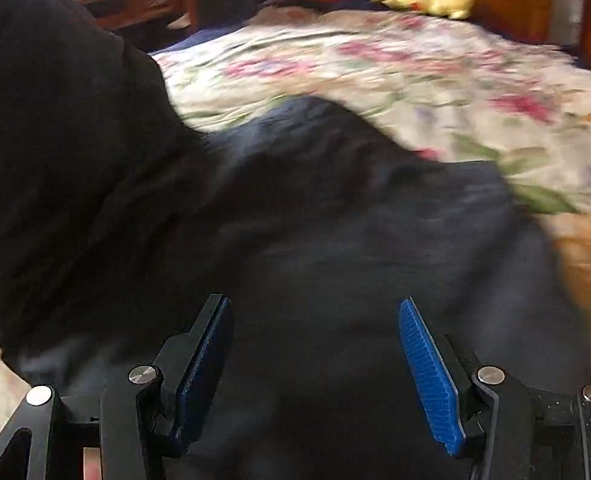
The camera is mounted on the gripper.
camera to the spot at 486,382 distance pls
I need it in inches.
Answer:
Roughly 2.7 in.
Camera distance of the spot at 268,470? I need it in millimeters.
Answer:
Roughly 128 mm.
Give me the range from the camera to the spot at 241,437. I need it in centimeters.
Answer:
Roughly 13.9 cm.
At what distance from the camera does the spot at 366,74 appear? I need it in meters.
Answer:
Roughly 0.641 m.
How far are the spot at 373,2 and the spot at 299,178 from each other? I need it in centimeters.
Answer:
Roughly 142.2 cm.
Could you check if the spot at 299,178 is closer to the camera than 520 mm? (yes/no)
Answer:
Yes.
